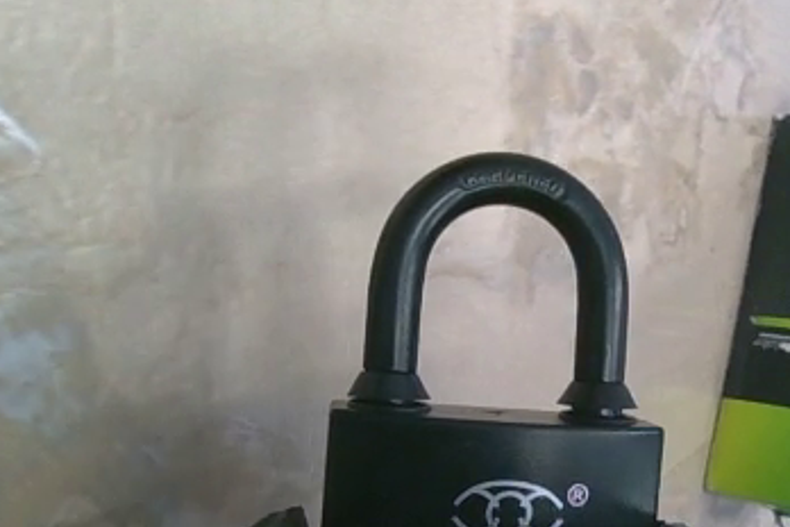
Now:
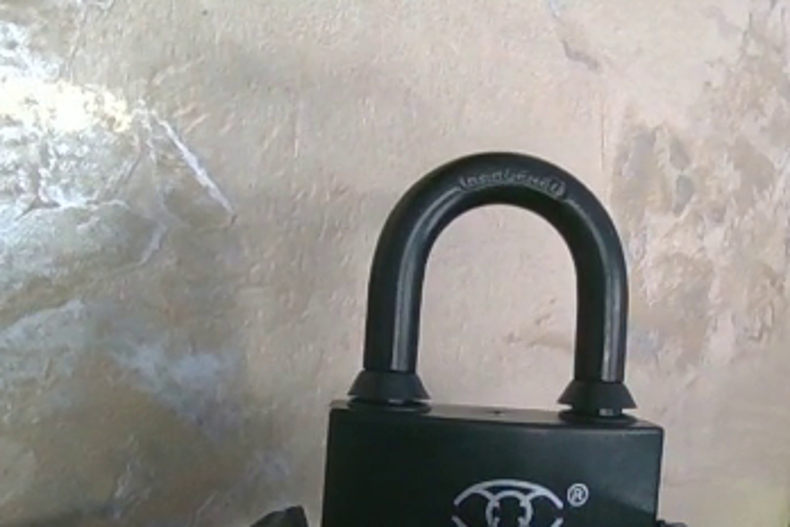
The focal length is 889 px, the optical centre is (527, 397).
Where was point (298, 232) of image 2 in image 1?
[134, 172]
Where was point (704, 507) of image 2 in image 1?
hidden
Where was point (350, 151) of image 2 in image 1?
[190, 64]
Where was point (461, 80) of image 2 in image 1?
out of view
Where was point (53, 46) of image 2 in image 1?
out of view
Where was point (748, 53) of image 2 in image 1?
out of view
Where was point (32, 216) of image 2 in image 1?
out of view
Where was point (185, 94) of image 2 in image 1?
out of view
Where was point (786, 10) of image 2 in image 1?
out of view
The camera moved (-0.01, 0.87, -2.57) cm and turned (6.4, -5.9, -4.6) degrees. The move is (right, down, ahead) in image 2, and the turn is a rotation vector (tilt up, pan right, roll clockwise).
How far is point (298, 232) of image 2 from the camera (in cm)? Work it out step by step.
Match in image 1: (134, 172)
Lens distortion: small
Without the rotation = (134, 172) rotated by (-6.4, 5.9, 4.6) degrees = (260, 256)
Shift in x = 260 - 298 = -38 px
Pixels from centre = 260 - 527 = -267 px
Depth = (focal length * move right - pixels from centre * move ahead) / shift = (889 * (-0.01) - (-267) * (-2.57)) / (-38) = (-8.89 - 686.19) / (-38) = -695.08 / (-38) = 18.3 cm
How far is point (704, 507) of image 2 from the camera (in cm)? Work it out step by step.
Match in image 1: hidden, so can't triangulate
Depth by eye ~ 34.9 cm
